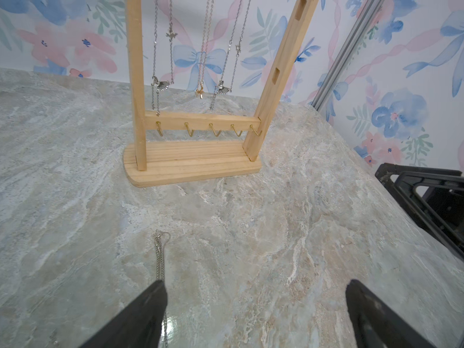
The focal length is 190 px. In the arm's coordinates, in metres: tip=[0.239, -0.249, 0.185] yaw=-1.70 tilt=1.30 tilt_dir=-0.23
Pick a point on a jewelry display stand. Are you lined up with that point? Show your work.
Jewelry display stand: pixel (158, 162)
Where the gripper would land, going straight down: (202, 347)
Gap right in the image ≈ -0.124 m
Gap up in the image ≈ 0.222 m
Image right, in the arm's axes = (cos(yaw), sin(yaw)) = (cos(-1.70), sin(-1.70)) = (-0.129, -0.992)
Image up, in the arm's axes = (-sin(yaw), cos(yaw)) = (0.992, -0.129)
Move = gap right × image right + gap up × image up = -0.124 × (-0.129, -0.992) + 0.222 × (0.992, -0.129) = (0.236, 0.094) m
Goal = tip + move = (0.239, -0.249) + (0.236, 0.094) = (0.475, -0.155) m
Distance to move = √(0.236² + 0.094²) = 0.254 m
Lined up (within 0.02 m)? 0.254 ≥ 0.02, so no
